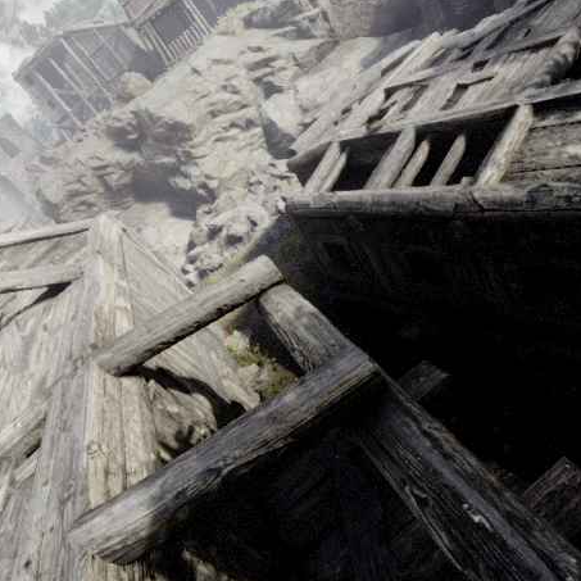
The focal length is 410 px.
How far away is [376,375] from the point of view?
10.3ft

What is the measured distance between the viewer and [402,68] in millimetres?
11219

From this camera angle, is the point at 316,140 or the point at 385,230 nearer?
the point at 385,230

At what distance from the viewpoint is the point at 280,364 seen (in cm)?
1105

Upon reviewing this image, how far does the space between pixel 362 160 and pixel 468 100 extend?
2610 millimetres

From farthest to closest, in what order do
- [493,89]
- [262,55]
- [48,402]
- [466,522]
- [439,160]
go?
[262,55] > [439,160] > [493,89] > [48,402] > [466,522]

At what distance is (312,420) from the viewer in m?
3.01

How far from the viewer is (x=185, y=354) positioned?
8.22 meters

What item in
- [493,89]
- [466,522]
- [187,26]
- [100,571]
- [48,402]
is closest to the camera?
[466,522]

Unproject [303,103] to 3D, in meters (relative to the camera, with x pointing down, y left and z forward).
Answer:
(-8.56, -0.51, 18.69)

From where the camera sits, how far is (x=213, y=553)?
3774 mm

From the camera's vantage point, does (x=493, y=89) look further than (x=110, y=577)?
Yes

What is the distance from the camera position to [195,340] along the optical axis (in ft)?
31.7

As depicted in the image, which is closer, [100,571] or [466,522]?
[466,522]

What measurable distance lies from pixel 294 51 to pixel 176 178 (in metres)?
8.50

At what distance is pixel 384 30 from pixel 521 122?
767 inches

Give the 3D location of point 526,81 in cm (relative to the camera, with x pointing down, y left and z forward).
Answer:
(-366, -408, 747)

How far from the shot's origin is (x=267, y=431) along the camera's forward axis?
9.70ft

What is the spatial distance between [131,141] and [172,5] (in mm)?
12873

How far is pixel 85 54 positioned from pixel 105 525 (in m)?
49.9

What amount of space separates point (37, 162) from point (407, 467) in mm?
48388

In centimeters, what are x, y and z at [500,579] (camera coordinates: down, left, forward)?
(141, -102, 213)

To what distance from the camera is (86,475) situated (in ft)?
10.5
